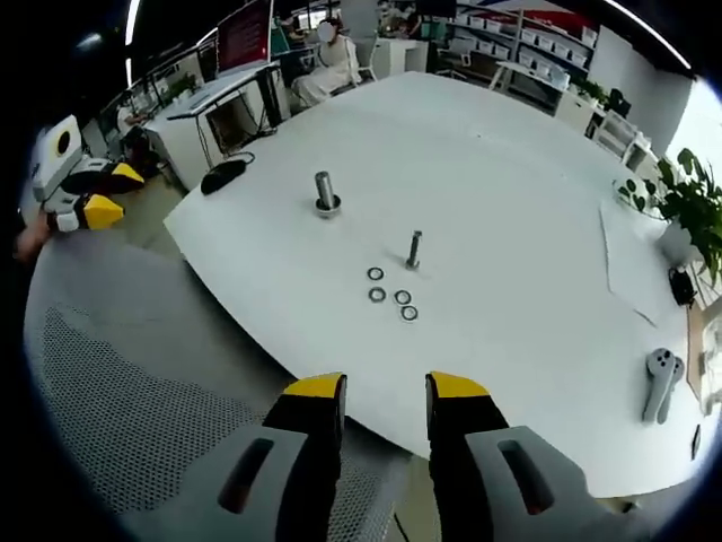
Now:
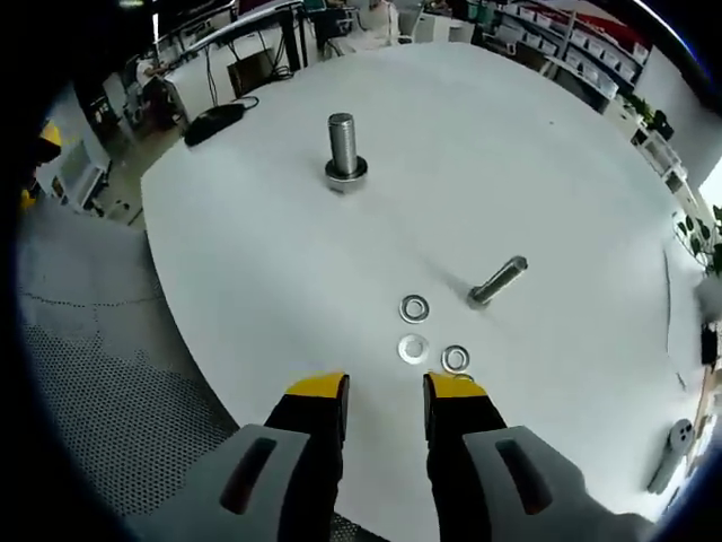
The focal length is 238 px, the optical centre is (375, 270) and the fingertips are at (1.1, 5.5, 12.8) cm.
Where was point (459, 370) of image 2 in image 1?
[406, 304]
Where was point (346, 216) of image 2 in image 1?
[331, 231]
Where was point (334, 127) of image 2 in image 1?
[319, 181]
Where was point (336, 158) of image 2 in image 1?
[322, 198]
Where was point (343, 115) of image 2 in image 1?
[323, 173]
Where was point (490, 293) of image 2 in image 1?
[415, 258]
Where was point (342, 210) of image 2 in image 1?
[326, 230]
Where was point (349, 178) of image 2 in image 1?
[331, 209]
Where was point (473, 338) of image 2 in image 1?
[412, 286]
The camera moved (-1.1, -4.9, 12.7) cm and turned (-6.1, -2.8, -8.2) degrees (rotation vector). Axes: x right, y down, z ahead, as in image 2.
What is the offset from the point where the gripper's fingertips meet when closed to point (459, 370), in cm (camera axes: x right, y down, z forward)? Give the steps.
In image 1: (406, 304)
Lens distortion: too large to triangulate
Estimated depth: about 13.6 cm
Right of the camera: about 5.4 cm
Down from the camera: about 6.5 cm
Offset = (right, down, depth) - fingertips = (5.4, 6.5, 13.6) - (1.1, 5.5, 12.8) = (4.3, 1.0, 0.8) cm
Between the fingers? maybe
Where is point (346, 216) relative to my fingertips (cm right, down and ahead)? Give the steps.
In image 1: (331, 231)
Lens distortion: small
Without the rotation = (331, 231) rotated by (6.1, 2.8, 8.2) degrees = (350, 200)
Disparity in y = 200 - 216 = -16 px
Pixels from centre = 200 - 270 = -70 px
Depth = (focal length * move down - pixels from centre * move ahead) / disparity = (238 * (-4.9) - (-70) * 12.7) / (-16) = (-1166.2 - (-889)) / (-16) = -277.2 / (-16) = 17.3 cm
Right of the camera = (x - centre x) * depth / focal length = (346 - 375) * 17.3 / 238 = -2.1 cm
Down from the camera = (y - centre y) * depth / focal length = (216 - 270) * 17.3 / 238 = -3.9 cm
Offset = (right, down, depth) - fingertips = (-2.1, -3.9, 17.3) - (1.1, 5.5, 12.8) = (-3.2, -9.4, 4.5) cm
Between the fingers? no
